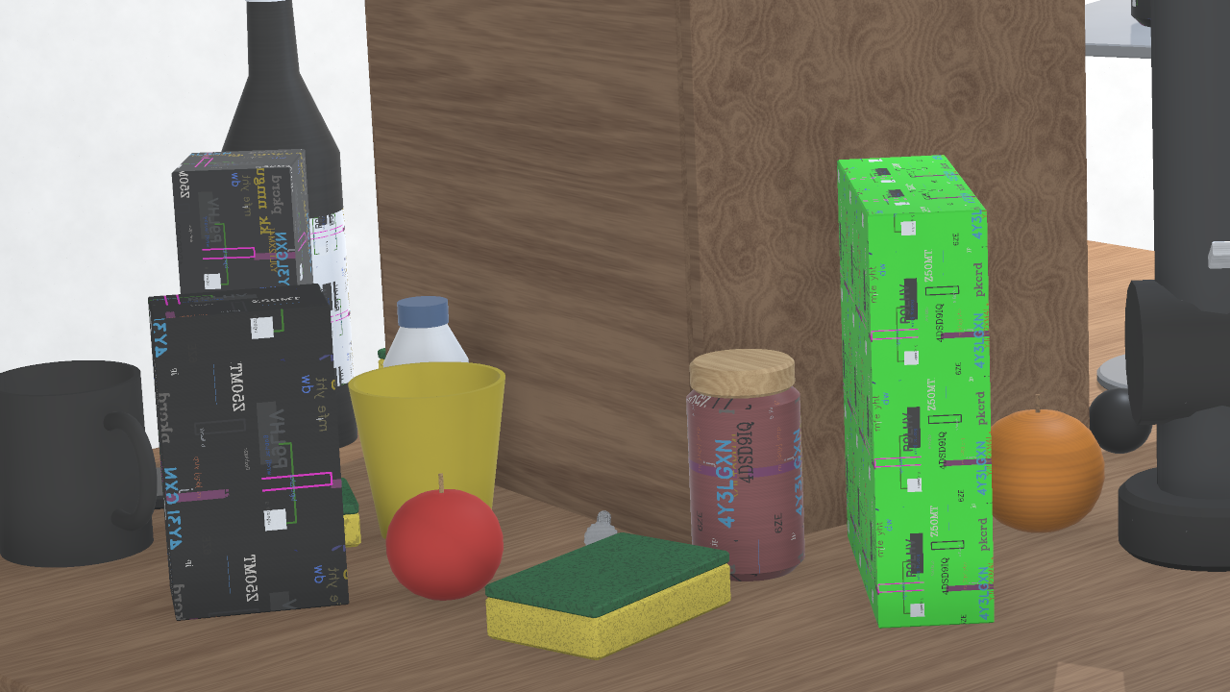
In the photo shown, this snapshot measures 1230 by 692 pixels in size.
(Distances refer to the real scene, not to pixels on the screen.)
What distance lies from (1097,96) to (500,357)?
268.2 centimetres

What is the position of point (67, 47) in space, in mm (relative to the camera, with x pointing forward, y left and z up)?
(4628, 781, 426)

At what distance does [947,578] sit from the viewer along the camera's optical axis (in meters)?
1.65

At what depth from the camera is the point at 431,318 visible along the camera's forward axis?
1900 millimetres

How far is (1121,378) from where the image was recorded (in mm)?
2117

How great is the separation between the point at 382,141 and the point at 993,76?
38.9cm

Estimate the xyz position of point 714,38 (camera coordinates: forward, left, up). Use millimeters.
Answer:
(1732, -53, 164)

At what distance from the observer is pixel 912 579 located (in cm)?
164.5

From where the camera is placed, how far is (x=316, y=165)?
2016 millimetres

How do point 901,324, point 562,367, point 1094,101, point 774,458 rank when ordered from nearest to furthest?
point 901,324 → point 774,458 → point 562,367 → point 1094,101

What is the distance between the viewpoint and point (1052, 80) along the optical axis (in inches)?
73.92

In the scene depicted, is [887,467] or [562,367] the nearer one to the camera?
[887,467]

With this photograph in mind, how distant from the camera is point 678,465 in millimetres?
1791

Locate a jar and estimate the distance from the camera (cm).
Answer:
(747, 460), 171.9 cm

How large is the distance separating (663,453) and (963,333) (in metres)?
0.24

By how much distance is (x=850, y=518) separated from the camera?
5.857 ft

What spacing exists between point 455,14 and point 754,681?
0.51 m

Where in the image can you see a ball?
(1116, 423)

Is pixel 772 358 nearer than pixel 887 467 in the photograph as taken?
No
